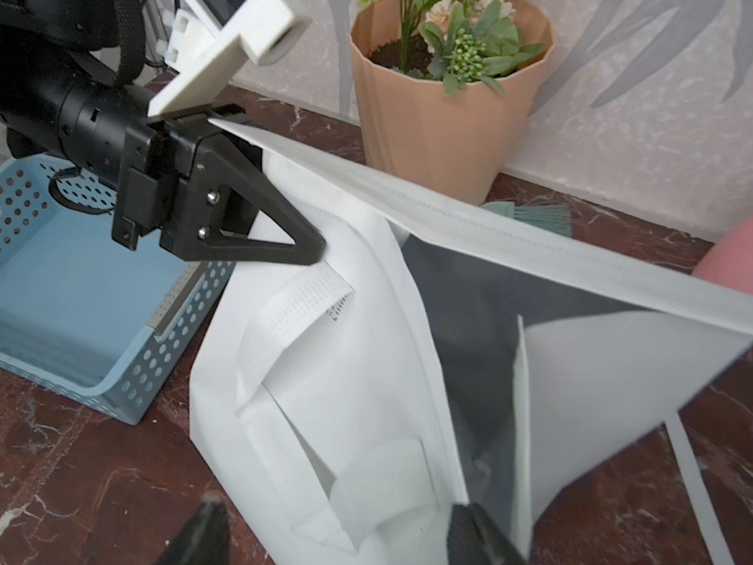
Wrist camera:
If the gripper picked up the white strip @ <689, 471>, would it bring it closer to the camera or farther from the camera to place it at the bag @ <340, 377>? Return JSON.
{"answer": "closer"}
Which sideways direction should the gripper take to line up with the white strip @ <689, 471>? Return JSON.
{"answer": "right"}
Locate the bag @ <340, 377> first; is the white strip @ <689, 471> on its left or right side in the image? Return JSON.
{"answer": "right"}
